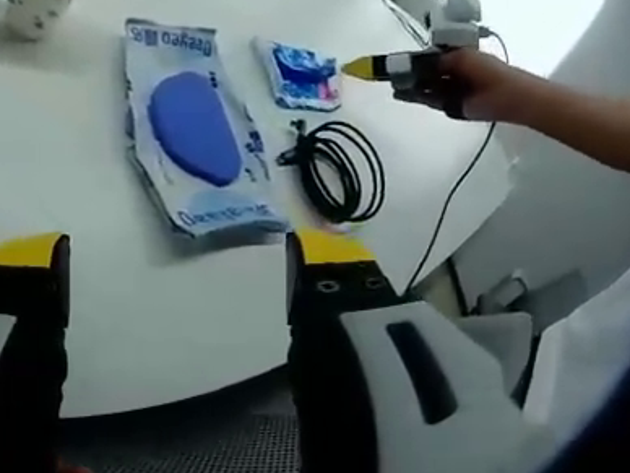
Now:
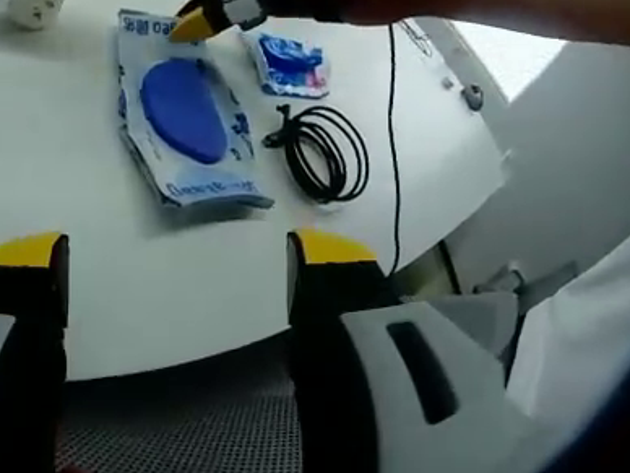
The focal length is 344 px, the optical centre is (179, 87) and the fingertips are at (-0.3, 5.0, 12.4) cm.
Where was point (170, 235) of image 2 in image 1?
[179, 264]
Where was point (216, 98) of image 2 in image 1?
[229, 114]
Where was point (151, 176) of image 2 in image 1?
[161, 202]
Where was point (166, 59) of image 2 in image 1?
[176, 72]
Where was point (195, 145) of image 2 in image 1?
[208, 166]
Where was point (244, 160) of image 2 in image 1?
[258, 181]
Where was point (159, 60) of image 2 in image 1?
[169, 74]
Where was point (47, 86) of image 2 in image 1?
[49, 100]
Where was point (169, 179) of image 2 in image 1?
[181, 206]
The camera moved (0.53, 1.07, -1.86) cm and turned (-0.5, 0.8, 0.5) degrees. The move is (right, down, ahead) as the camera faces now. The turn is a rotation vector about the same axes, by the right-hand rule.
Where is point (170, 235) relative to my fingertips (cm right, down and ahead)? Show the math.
In image 1: (179, 264)
Lens distortion: too large to triangulate
Depth by eye ≈ 22.7 cm
Right of the camera ≈ -0.7 cm
Down from the camera ≈ 10.5 cm
Offset = (right, down, depth) − fingertips = (-0.7, 10.5, 22.7) − (-0.3, 5.0, 12.4) = (-0.4, 5.5, 10.3) cm
Between the fingers? no
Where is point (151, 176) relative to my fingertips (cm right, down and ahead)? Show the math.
In image 1: (161, 202)
Lens distortion: too large to triangulate
Depth by eye ≈ 23.8 cm
Right of the camera ≈ -2.0 cm
Down from the camera ≈ 6.3 cm
Offset = (right, down, depth) − fingertips = (-2.0, 6.3, 23.8) − (-0.3, 5.0, 12.4) = (-1.7, 1.3, 11.4) cm
Between the fingers? no
